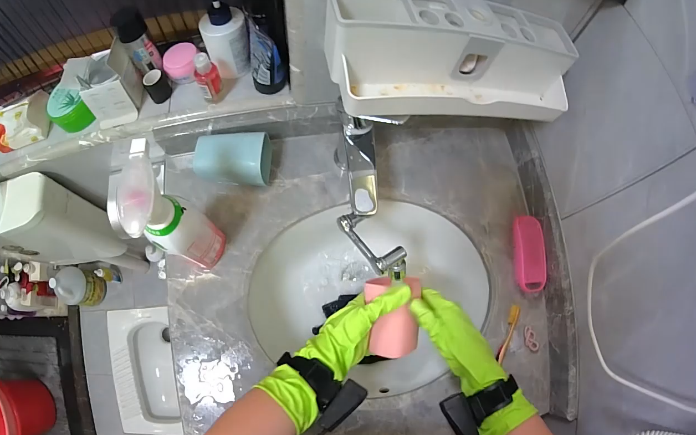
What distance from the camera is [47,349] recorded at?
3.195ft

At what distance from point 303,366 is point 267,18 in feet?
1.445

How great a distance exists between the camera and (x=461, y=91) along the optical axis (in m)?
0.376

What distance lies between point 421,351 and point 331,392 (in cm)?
22.0

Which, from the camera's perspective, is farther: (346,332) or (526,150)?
(526,150)

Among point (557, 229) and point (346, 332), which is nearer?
point (346, 332)

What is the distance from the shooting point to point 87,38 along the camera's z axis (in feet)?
1.874

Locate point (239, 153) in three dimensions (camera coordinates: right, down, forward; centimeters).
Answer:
(-14.4, -8.8, 43.9)

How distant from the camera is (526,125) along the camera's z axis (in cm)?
52.6

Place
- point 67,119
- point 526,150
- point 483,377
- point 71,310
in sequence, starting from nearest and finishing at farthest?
point 483,377 → point 67,119 → point 526,150 → point 71,310

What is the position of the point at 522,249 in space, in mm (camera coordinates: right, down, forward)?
(282, 46, 495)

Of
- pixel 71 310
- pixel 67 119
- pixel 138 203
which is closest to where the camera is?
pixel 138 203

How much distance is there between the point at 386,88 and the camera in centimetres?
35.8

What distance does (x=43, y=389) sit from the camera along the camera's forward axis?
871 mm

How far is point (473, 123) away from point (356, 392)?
0.484 metres

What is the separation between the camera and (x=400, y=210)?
2.036 feet

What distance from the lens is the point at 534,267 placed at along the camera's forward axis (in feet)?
1.620

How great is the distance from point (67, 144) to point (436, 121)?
24.72 inches

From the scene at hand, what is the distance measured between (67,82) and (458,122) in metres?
0.638

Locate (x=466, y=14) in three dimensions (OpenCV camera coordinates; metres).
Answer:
(0.132, -0.212, 0.296)

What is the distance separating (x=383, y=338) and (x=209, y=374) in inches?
9.95

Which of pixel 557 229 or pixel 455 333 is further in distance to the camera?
pixel 557 229

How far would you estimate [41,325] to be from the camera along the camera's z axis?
3.289 feet
